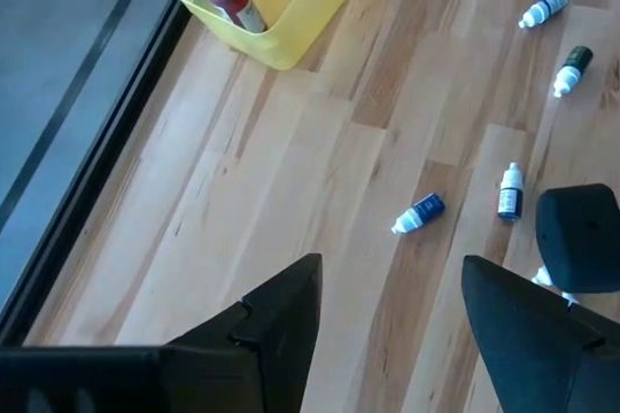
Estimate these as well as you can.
Question: If you had to nudge the red bottle seen at x=242, y=17 into the gripper's reach, which direction, right or left, in the camera frame would you nudge it?
Answer: right

Question: If you had to nudge the red bottle seen at x=242, y=17 into the gripper's reach, which direction, left or right, in the camera frame would you nudge it?
Answer: right

